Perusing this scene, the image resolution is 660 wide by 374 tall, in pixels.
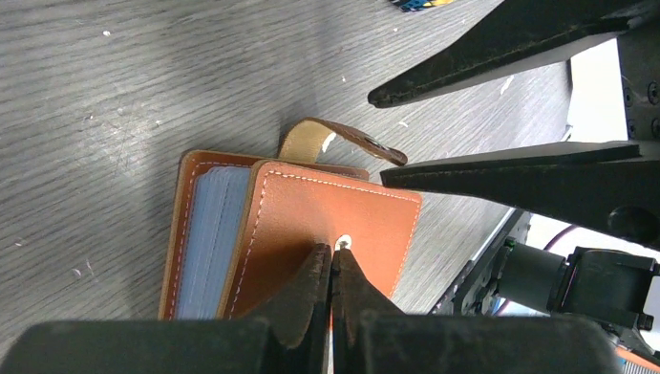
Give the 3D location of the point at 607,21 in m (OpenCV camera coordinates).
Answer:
(0.054, -0.032, 0.080)

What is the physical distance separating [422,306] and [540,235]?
1.004ft

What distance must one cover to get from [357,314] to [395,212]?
97mm

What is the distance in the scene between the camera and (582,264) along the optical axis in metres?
0.38

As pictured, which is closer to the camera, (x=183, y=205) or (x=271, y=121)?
(x=183, y=205)

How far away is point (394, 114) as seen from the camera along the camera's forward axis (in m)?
0.22

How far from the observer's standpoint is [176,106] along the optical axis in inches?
4.87

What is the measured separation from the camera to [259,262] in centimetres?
12.4

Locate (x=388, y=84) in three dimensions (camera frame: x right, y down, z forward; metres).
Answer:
(0.018, -0.032, 0.129)

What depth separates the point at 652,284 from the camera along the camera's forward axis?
0.33m

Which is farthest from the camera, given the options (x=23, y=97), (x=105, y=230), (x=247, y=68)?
(x=247, y=68)

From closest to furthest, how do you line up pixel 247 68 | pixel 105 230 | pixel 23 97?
1. pixel 23 97
2. pixel 105 230
3. pixel 247 68

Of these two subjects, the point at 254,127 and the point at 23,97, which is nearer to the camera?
the point at 23,97

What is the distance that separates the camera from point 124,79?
0.11 m

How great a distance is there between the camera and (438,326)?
0.03 meters

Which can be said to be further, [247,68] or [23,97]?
[247,68]

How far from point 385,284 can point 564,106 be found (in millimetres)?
482

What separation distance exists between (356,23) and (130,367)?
17.2 cm

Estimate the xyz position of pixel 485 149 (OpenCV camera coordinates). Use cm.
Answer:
(13.1, -3.1, 34.7)

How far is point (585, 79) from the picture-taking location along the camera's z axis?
0.52 meters

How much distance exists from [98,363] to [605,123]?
0.72 metres

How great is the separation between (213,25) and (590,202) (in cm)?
11.2

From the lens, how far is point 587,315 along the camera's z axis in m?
0.35
